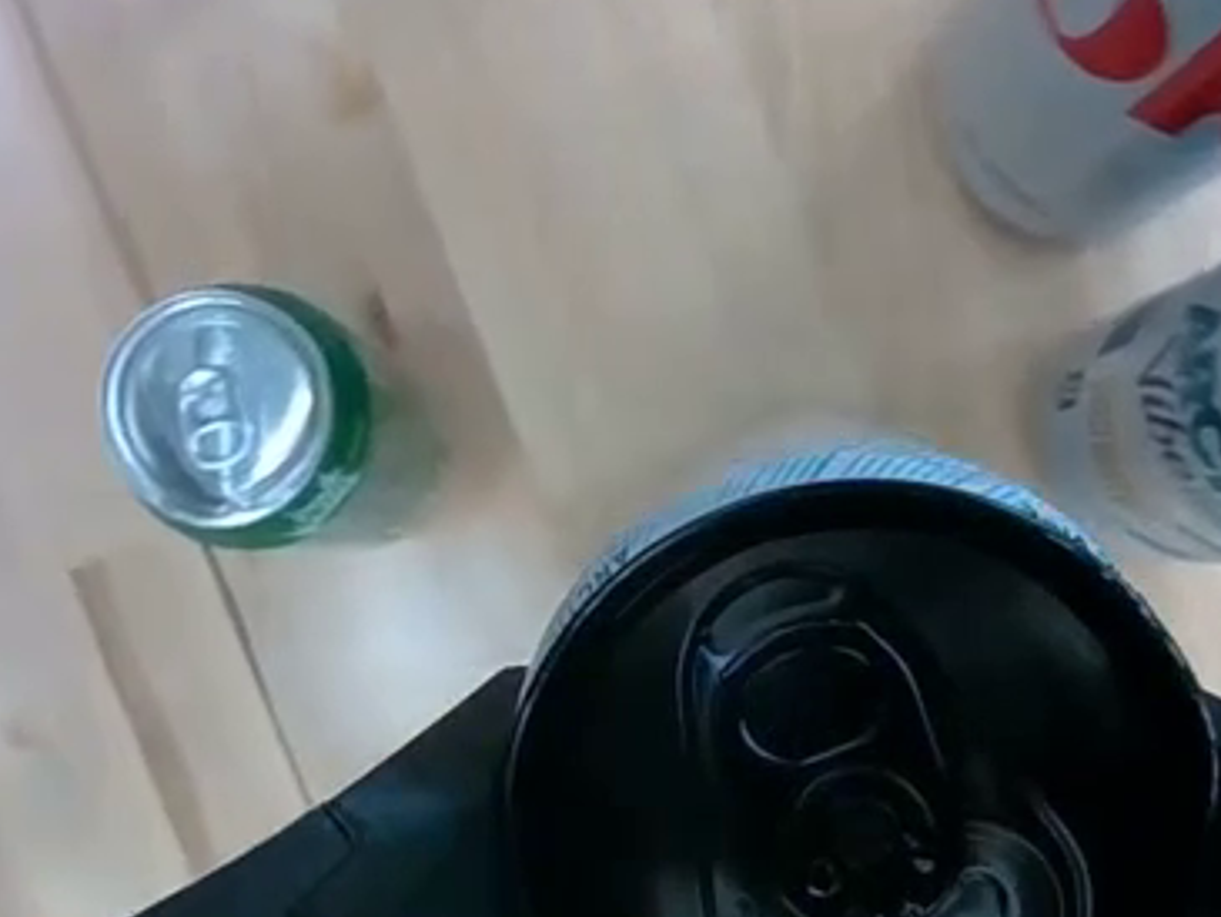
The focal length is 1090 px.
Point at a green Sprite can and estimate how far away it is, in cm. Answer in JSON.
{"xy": [265, 450], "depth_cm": 25.5}
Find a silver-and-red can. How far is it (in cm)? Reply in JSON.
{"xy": [1135, 61], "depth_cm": 16.9}
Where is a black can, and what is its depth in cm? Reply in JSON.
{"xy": [861, 771], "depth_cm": 8.2}
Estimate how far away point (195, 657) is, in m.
0.369
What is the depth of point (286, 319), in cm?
25.7
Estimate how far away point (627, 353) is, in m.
0.242
